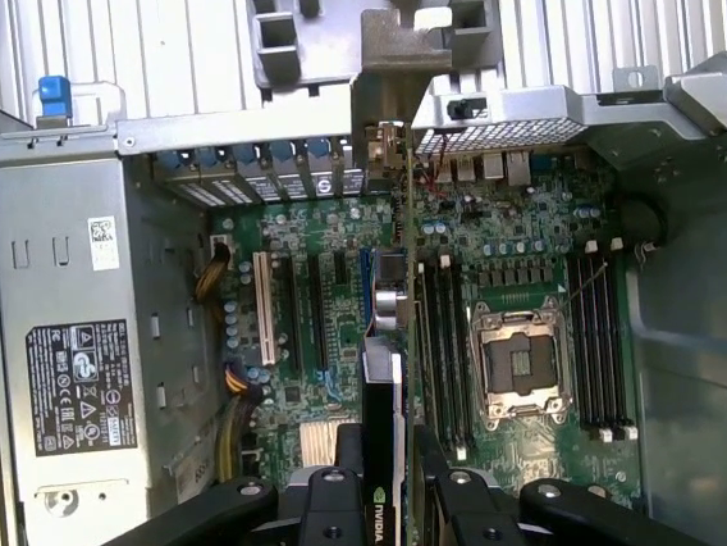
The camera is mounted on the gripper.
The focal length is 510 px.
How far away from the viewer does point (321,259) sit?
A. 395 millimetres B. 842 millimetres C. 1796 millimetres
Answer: A. 395 millimetres
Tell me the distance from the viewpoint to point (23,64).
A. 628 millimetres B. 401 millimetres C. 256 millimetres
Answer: B. 401 millimetres
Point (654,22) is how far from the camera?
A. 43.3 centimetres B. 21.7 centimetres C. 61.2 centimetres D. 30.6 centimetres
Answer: A. 43.3 centimetres
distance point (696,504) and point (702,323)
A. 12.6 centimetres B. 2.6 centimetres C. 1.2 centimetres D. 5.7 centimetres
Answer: A. 12.6 centimetres
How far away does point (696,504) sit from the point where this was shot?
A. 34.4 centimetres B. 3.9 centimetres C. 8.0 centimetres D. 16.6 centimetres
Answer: A. 34.4 centimetres
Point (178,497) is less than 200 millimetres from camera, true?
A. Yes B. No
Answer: B. No
